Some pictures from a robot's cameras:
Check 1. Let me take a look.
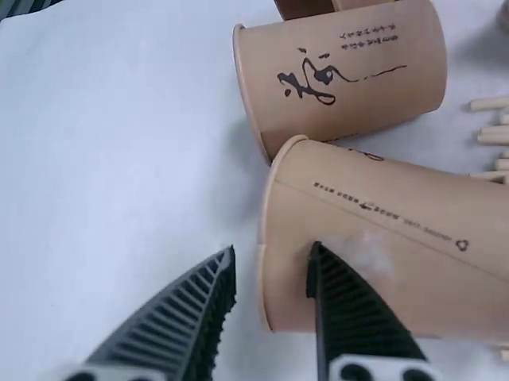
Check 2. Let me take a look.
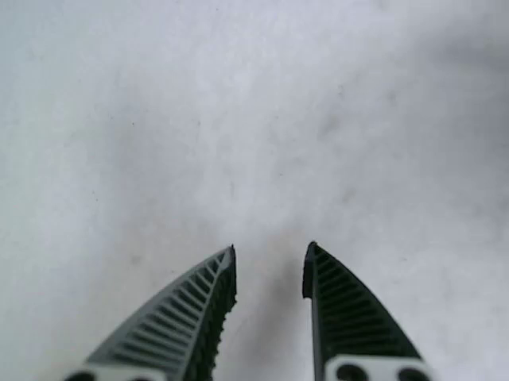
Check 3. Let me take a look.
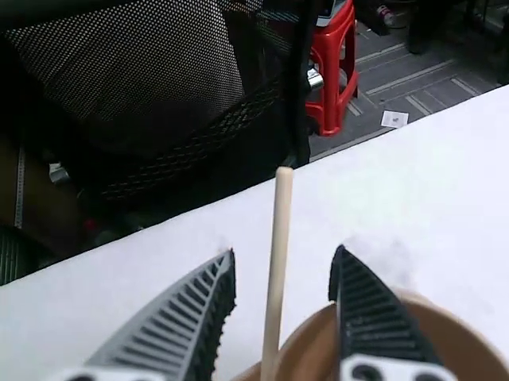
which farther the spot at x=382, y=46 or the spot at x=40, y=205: the spot at x=382, y=46
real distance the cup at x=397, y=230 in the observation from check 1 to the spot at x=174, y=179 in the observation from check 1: 16.2 centimetres
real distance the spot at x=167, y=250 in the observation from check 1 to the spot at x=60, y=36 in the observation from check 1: 30.5 centimetres
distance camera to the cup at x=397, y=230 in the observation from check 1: 10.8 centimetres
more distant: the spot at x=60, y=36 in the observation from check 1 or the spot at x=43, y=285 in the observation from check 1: the spot at x=60, y=36 in the observation from check 1
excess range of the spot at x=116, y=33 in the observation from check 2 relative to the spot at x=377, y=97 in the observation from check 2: 4.2 centimetres
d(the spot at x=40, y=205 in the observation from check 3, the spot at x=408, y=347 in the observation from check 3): 126.5 centimetres
